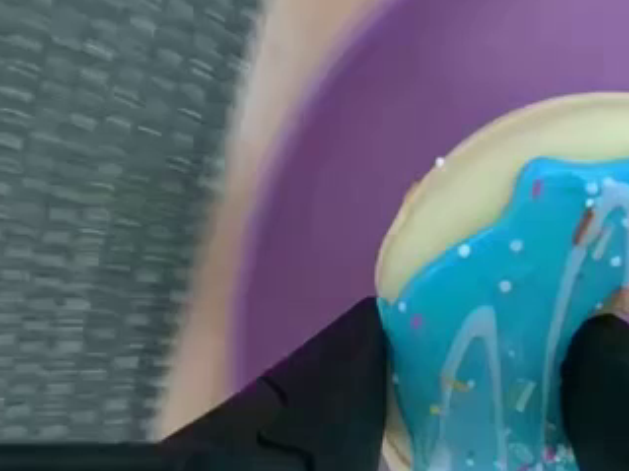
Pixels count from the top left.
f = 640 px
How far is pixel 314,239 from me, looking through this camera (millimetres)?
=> 127
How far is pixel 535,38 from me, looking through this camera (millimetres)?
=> 121
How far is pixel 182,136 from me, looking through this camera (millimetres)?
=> 142
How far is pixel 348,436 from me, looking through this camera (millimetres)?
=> 75
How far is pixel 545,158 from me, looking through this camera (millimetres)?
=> 79
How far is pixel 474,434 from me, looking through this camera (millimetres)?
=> 88
